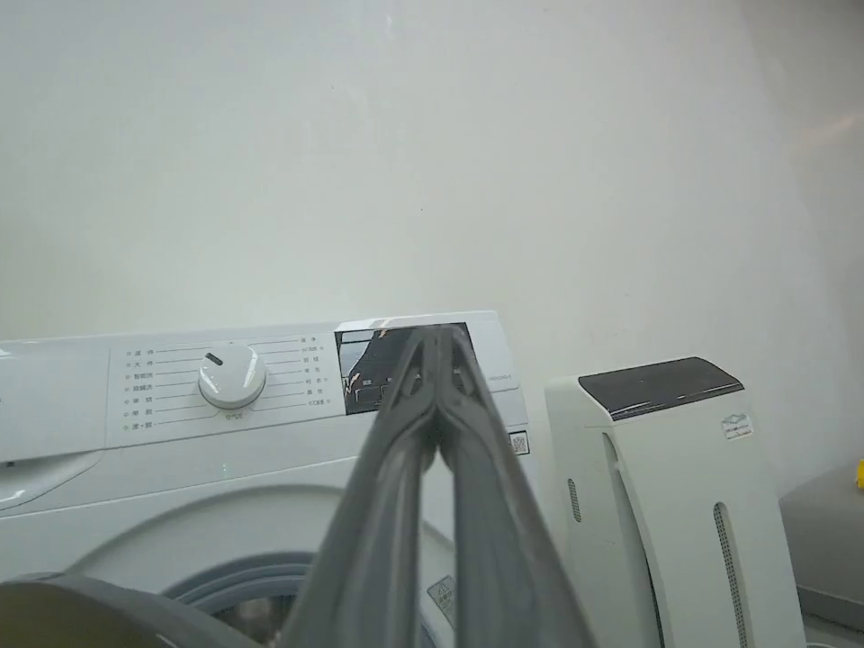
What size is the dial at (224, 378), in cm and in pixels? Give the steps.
Real size ≈ 5.9 cm
Opposite edges: (198, 385), (264, 369)
Apparent size = √((264 − 198)² + (385 − 369)²) = 68 px
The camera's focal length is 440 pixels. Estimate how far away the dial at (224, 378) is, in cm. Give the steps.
Depth = focal length × real size ÷ apparent size = 440 × 5.9 ÷ 68 = 38.2 cm
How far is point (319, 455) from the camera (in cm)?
40.9
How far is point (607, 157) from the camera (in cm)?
123.0
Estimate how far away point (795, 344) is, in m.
1.320
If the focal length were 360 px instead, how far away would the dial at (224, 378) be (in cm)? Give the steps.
Depth = focal length × real size ÷ apparent size = 360 × 5.9 ÷ 68 = 31.2 cm
